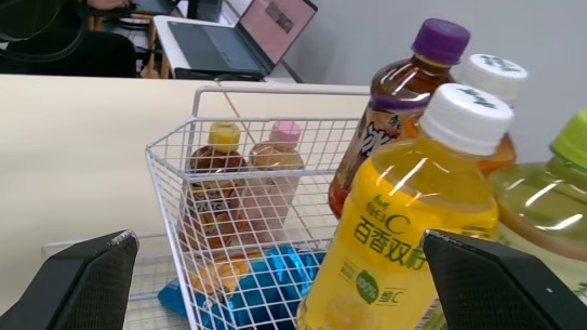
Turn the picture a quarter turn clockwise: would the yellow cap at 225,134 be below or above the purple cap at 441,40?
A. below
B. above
B. above
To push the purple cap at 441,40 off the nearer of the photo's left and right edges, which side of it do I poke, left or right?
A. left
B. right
A. left
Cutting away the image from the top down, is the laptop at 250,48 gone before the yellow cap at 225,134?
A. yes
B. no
A. yes
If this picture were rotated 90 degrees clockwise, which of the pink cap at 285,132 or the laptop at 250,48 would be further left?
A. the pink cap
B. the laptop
A. the pink cap
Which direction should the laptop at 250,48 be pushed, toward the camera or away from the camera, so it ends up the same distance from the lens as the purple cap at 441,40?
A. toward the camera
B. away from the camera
A. toward the camera
